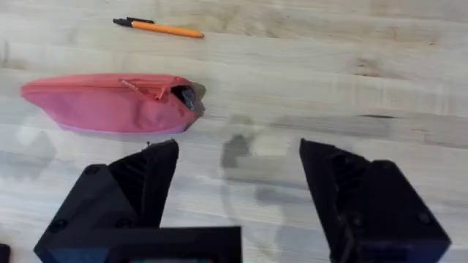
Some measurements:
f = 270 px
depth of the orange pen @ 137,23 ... 16.5 inches
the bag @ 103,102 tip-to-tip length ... 8.7 inches
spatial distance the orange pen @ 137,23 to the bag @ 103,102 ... 5.9 inches
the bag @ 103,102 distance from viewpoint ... 13.7 inches
